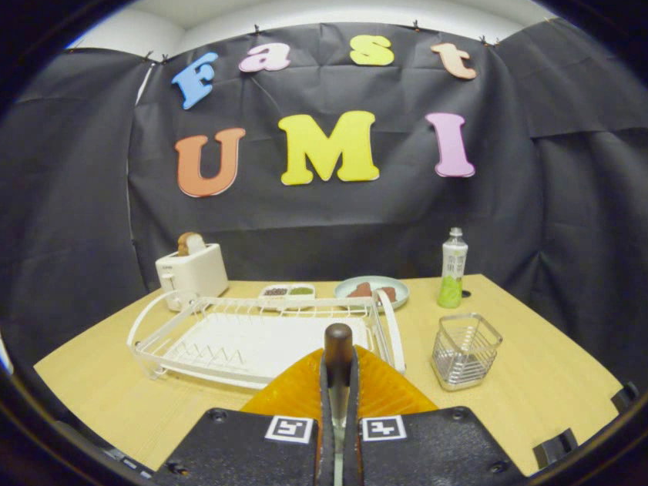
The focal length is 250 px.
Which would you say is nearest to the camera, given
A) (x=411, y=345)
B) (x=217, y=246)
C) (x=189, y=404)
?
(x=189, y=404)

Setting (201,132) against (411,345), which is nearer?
(411,345)

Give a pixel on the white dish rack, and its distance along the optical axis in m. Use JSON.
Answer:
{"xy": [240, 345], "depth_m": 0.392}

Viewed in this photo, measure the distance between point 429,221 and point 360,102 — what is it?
1.837ft

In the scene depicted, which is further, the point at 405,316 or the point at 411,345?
the point at 405,316

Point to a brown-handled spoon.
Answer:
[337,345]

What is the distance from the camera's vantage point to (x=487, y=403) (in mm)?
200

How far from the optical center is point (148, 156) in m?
0.807

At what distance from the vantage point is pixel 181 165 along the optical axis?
817 mm

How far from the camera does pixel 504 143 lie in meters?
0.707

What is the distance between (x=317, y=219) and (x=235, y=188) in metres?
0.329

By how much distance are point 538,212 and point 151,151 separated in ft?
5.426

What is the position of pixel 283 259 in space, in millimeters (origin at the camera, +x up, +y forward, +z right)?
(-65, 872, -142)

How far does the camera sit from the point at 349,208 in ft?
2.720

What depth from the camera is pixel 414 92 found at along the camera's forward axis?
72.5 centimetres

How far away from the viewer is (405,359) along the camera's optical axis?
1.142ft

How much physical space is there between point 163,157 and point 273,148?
0.491m

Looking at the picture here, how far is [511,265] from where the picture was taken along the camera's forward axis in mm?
778

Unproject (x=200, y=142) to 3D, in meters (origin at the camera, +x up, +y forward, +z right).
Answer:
(0.451, 0.801, -0.484)
